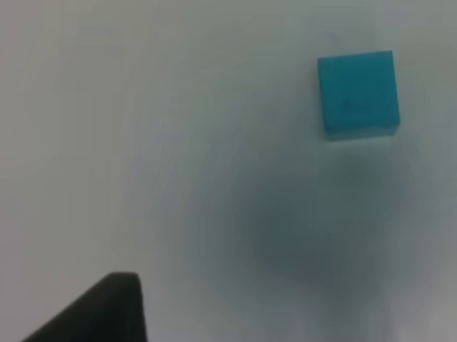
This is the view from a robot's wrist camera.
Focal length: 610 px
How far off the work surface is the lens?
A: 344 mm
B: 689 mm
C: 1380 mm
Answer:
A
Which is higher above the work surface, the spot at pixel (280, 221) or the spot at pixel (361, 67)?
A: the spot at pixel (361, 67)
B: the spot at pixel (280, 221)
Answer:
A
